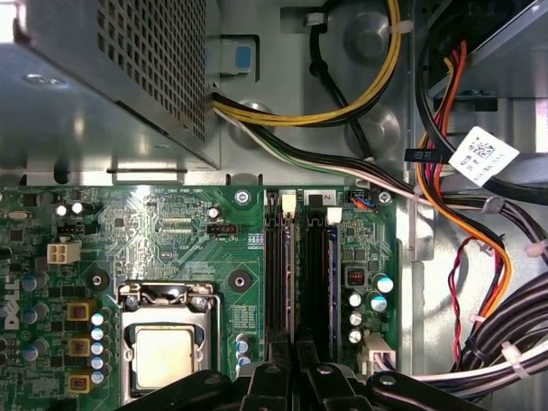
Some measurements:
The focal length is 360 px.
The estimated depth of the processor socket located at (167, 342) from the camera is 18 centimetres.
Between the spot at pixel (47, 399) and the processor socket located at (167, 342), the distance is 7 centimetres.
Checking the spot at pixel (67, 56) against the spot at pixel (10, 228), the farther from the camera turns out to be the spot at pixel (10, 228).
